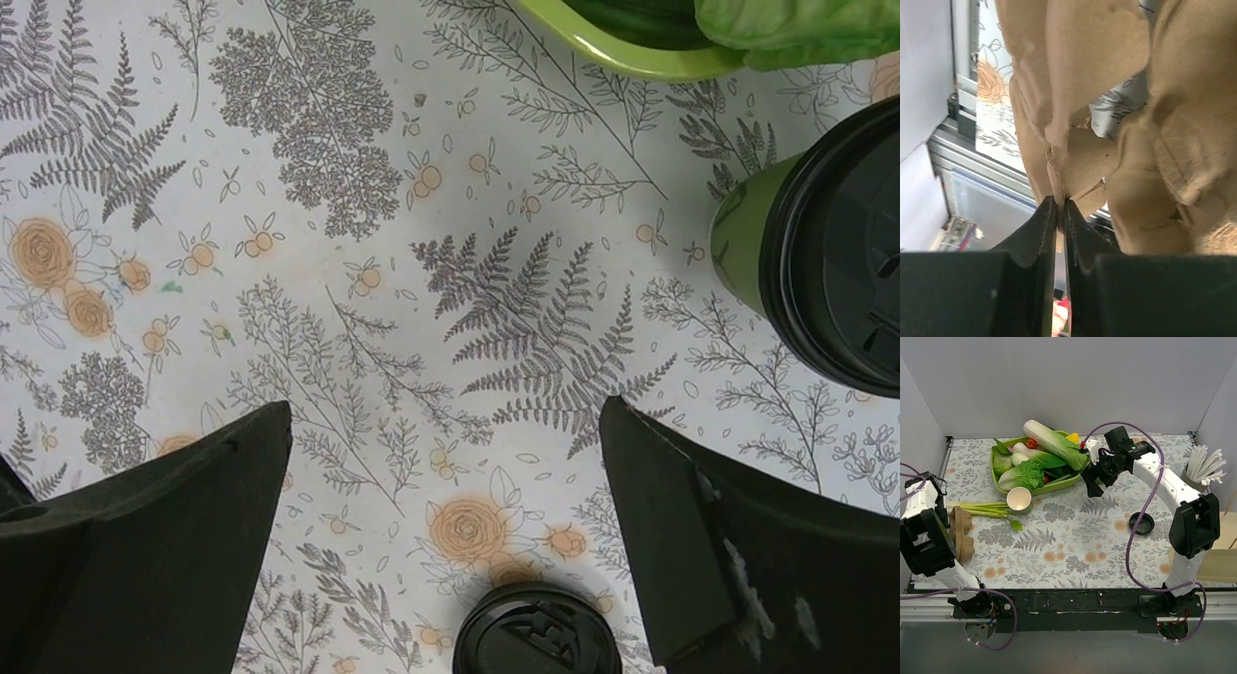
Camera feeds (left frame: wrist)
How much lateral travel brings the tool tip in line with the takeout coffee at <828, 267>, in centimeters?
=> right: 10.3cm
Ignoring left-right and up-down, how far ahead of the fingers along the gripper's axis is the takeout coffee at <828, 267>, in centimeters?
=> approx. 3.0cm
